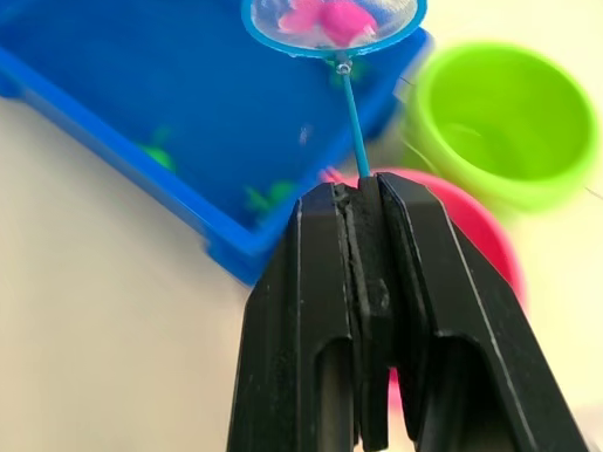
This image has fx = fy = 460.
Operator: Tell me the distance from the viewpoint to the lime green round plastic bucket at (501, 122). Answer in a sentence.
Robot: Relative to the camera, the lime green round plastic bucket at (501, 122) sits at a depth of 34.5cm.
Operator: Width across the lime green round plastic bucket at (501, 122), please. Answer in a sentence.
Robot: The span of the lime green round plastic bucket at (501, 122) from edge to edge is 12.0cm.
Operator: Could you check which is nearer to the camera, the pink fish at (344, 22) or the pink round plastic bucket at (470, 216)? Answer in a sentence.
Robot: Checking the pink fish at (344, 22) against the pink round plastic bucket at (470, 216), the one with less depth is the pink fish.
